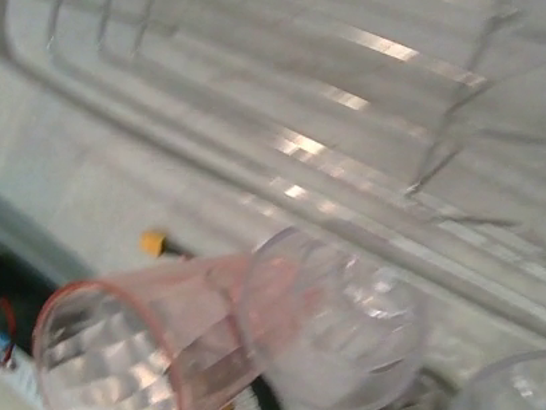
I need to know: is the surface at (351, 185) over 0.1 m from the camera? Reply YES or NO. YES.
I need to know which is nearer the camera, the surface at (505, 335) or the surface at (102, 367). surface at (102, 367)
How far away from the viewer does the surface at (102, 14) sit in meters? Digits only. 0.375
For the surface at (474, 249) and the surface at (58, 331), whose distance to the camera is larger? surface at (474, 249)
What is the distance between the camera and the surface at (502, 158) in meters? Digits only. 0.259
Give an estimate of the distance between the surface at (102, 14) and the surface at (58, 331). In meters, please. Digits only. 0.238
